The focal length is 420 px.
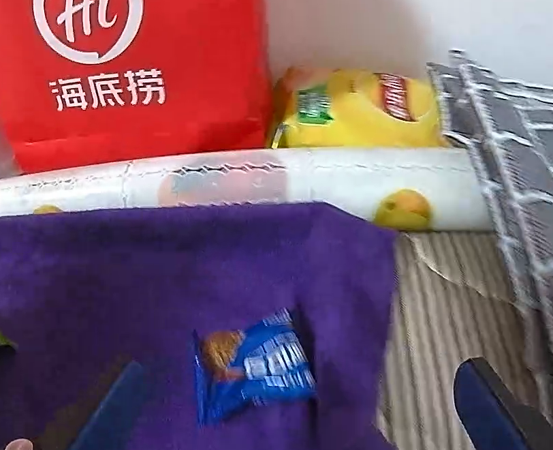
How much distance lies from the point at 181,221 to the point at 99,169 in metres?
0.074

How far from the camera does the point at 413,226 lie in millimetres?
273

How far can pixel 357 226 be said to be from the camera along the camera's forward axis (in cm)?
24.8

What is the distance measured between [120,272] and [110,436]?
19.6 cm

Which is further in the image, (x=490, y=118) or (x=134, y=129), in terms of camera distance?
(x=134, y=129)

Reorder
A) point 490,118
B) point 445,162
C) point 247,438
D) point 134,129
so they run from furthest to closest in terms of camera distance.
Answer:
point 134,129 → point 445,162 → point 490,118 → point 247,438

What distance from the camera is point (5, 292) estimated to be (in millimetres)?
258

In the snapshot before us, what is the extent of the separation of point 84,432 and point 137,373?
0.026 m

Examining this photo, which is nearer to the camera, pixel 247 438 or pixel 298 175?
pixel 247 438

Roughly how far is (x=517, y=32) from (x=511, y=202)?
24.8 cm

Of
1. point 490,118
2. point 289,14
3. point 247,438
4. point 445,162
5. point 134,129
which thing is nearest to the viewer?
point 247,438

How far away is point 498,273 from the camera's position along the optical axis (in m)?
0.262

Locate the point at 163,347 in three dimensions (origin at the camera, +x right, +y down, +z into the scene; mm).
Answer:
(-65, 69, 227)

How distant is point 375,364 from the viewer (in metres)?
0.190

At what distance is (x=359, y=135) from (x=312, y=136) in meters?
0.036

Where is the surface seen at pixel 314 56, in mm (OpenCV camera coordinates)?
(35, -162, 379)

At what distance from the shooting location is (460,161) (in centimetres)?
27.4

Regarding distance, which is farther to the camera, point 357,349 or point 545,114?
point 545,114

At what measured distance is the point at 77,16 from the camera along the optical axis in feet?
0.758

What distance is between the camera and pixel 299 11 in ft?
1.143

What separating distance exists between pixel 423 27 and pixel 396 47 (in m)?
0.034

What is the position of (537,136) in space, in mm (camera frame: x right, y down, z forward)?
(198, -71, 271)

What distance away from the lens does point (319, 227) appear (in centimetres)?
25.2
